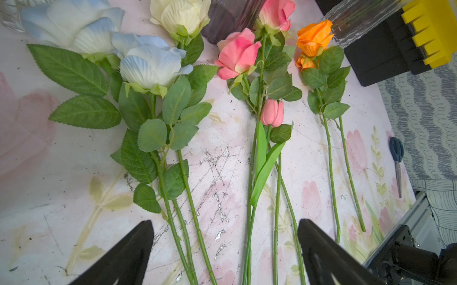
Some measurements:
Let's figure out how wide the pink roses at [237, 53] is. -> 0.055 metres
How far off is the pale-blue roses at [150, 64] from the pink roses at [237, 53]? -> 0.129 metres
What distance is the pale-blue roses at [150, 64] from the camera at? -> 0.158 metres
